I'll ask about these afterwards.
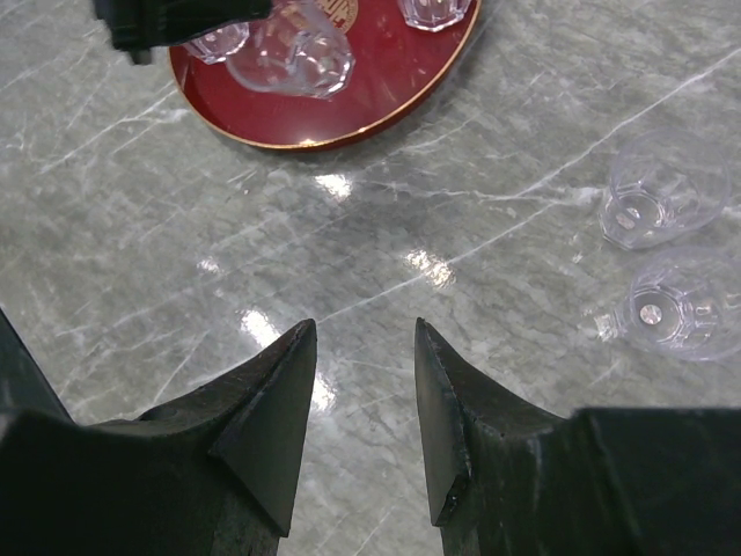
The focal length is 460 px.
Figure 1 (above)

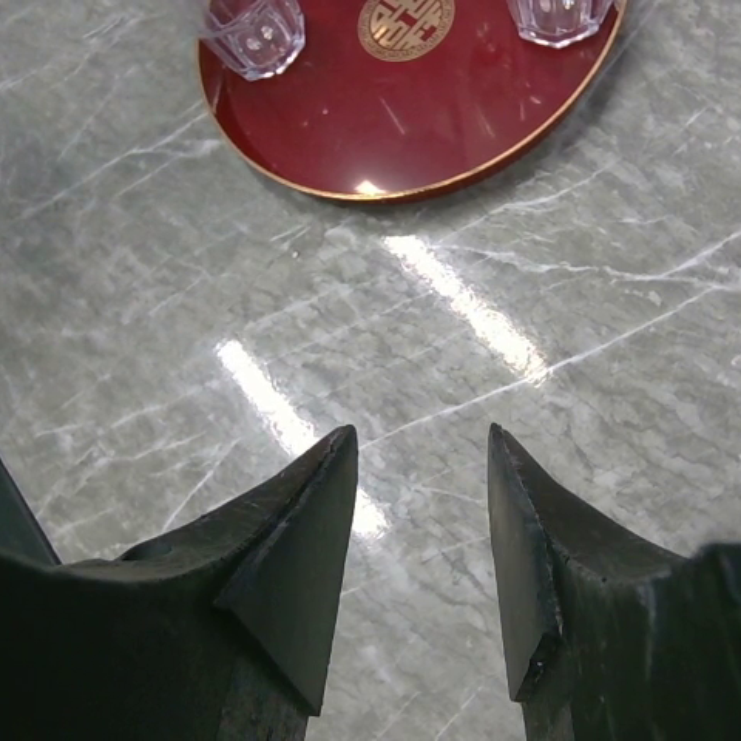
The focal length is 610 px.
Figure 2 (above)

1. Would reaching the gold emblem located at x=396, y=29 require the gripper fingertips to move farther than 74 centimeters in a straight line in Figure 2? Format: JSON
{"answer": false}
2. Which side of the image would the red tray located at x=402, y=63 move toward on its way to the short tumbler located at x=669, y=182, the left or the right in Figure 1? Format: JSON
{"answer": "right"}
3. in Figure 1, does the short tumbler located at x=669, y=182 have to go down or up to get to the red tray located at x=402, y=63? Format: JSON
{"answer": "up"}
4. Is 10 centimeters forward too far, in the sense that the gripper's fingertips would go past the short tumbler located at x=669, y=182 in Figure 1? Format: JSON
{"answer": false}
